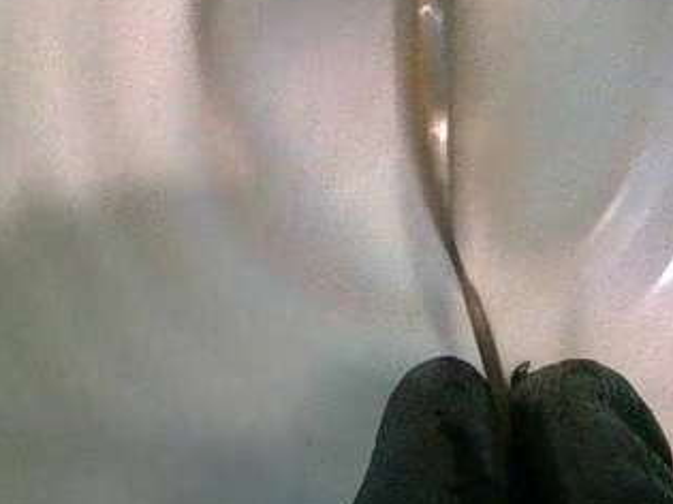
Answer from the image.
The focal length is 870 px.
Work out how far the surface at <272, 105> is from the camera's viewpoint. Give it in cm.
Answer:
approx. 11 cm
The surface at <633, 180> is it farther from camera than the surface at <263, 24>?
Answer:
yes
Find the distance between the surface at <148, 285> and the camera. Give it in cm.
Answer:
approx. 11 cm
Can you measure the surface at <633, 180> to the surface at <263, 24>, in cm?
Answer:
approx. 6 cm
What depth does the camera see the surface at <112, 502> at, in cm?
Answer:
approx. 10 cm
